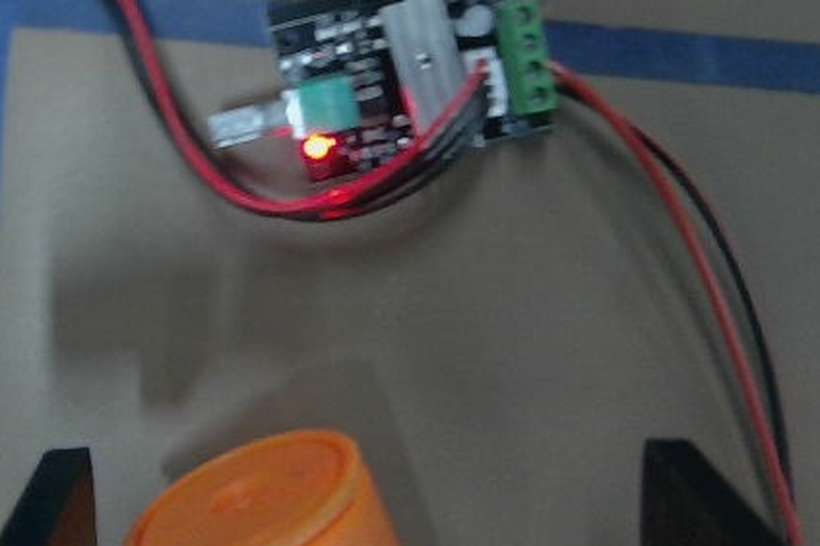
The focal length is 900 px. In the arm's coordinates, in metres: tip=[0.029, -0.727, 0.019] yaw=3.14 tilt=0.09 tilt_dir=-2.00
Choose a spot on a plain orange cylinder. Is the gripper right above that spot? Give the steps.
Plain orange cylinder: pixel (278, 521)
Spot straight below the gripper: (360, 464)
Offset right in the image ≈ -0.015 m
Offset up in the image ≈ -0.005 m
Image right, in the arm's axes = (cos(yaw), sin(yaw)) = (cos(3.14), sin(3.14)) = (-1.000, 0.002)
Image up, in the arm's axes = (-sin(yaw), cos(yaw)) = (-0.002, -1.000)
Move = offset right · image right + offset up · image up = -0.015 · (-1.000, 0.002) + (-0.005) · (-0.002, -1.000) = (0.015, 0.005) m
Goal = tip + move = (0.029, -0.727) + (0.015, 0.005) = (0.044, -0.722) m
Length of the move = √(0.015² + 0.005²) = 0.016 m
Lined up (within 0.02 m)? 0.016 < 0.02, so yes
